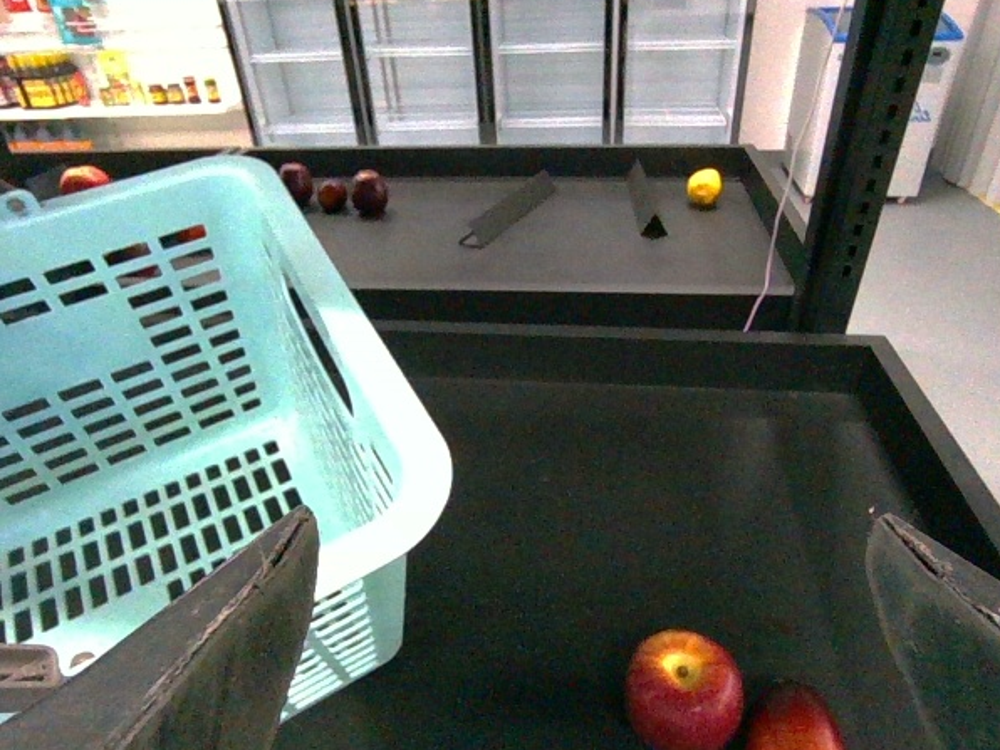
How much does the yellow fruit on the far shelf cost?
Can't tell from the photo.
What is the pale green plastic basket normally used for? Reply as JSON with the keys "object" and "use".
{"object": "plastic basket", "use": "carrying or holding items such as shopping"}
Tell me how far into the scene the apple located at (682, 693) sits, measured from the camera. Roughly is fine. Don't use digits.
Forty-four centimetres.
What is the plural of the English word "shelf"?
The plural of "shelf" is "shelves".
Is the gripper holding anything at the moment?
No, its fingers are open and nothing is held between them.
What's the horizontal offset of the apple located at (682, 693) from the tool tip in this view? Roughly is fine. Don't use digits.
Nine centimetres right.
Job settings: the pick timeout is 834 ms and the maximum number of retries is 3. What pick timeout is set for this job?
The pick timeout is set to 834 ms.
